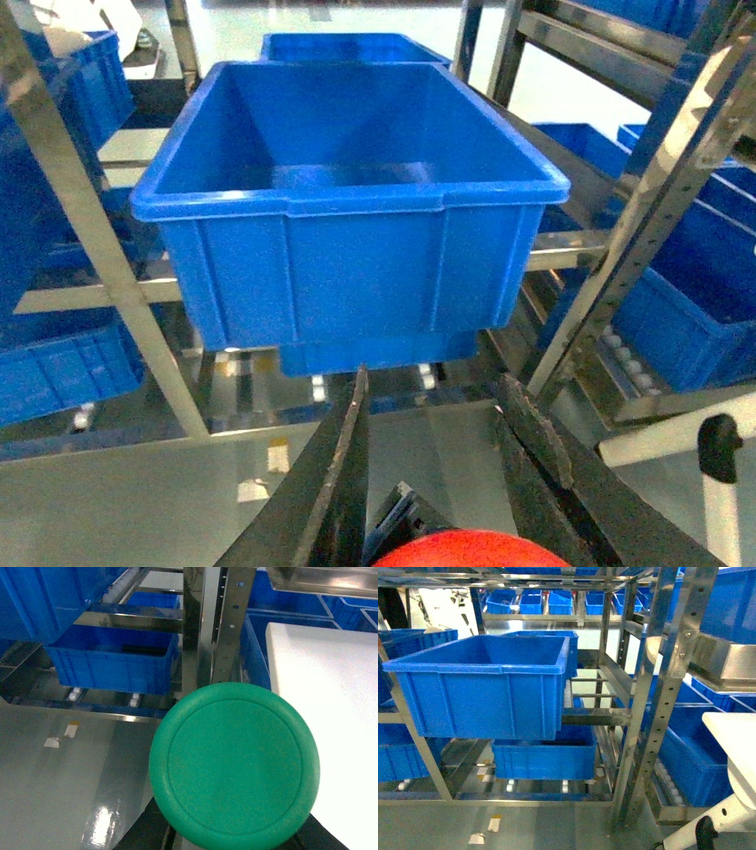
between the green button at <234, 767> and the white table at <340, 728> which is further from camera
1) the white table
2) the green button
1

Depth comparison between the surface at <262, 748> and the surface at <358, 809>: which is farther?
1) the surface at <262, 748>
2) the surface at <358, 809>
2

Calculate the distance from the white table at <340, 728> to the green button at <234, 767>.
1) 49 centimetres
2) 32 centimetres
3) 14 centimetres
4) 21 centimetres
2

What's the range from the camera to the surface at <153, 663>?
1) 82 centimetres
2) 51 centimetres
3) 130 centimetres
1

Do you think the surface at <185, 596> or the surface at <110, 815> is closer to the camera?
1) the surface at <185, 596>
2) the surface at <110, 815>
1

